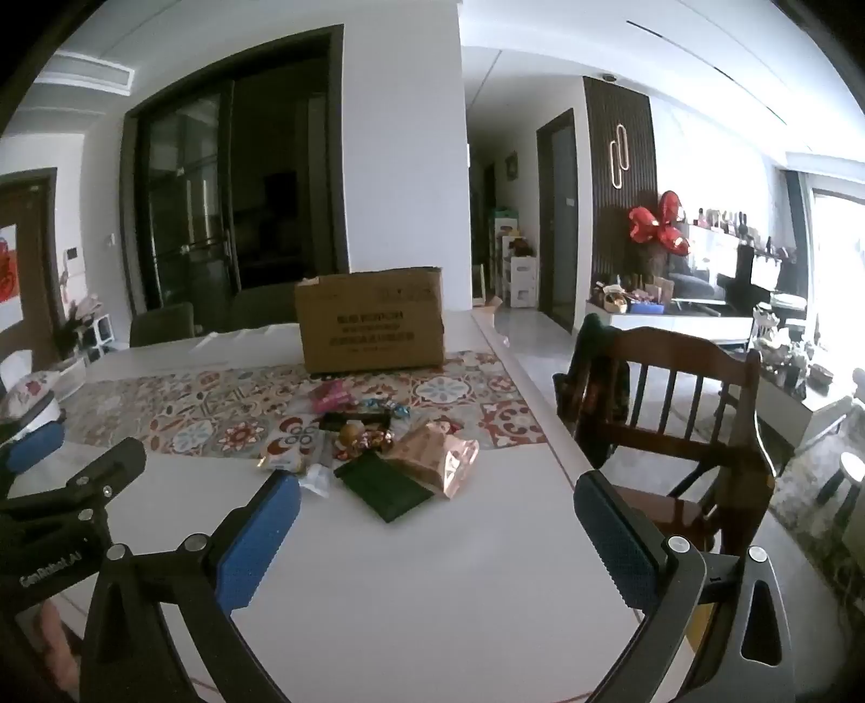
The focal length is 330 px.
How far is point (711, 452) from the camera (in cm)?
43.1
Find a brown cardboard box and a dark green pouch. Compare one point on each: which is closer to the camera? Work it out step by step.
Brown cardboard box: pixel (379, 318), depth ≈ 49.9 cm
Dark green pouch: pixel (385, 489), depth ≈ 28.7 cm
Compare the depths: 28.7 < 49.9
Closer: dark green pouch
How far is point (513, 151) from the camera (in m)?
3.603
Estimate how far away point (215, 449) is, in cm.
35.0
